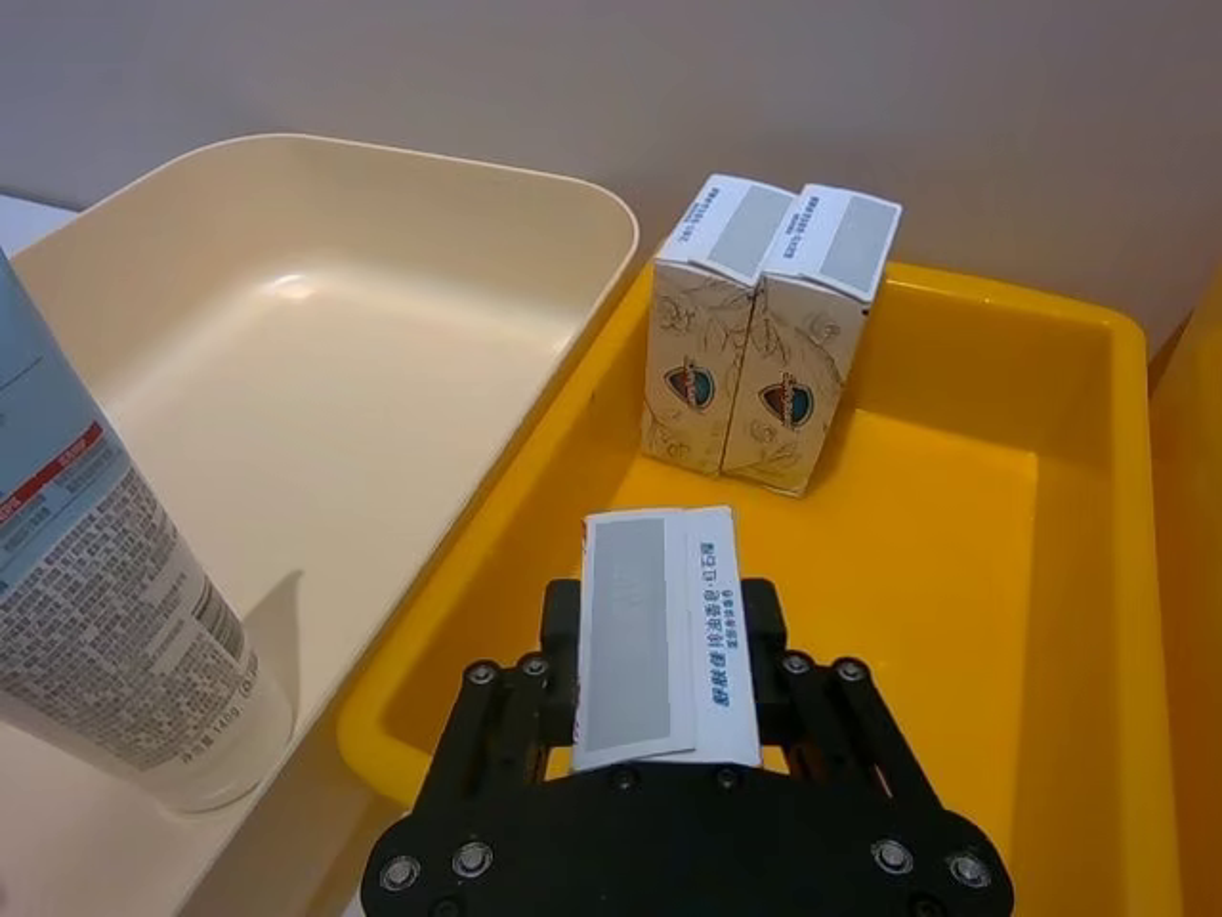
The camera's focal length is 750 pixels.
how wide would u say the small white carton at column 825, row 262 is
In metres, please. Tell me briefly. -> About 0.03 metres.
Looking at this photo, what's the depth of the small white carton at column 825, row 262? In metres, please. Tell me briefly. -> Approximately 0.24 metres.
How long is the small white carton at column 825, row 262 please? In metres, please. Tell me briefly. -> close to 0.11 metres
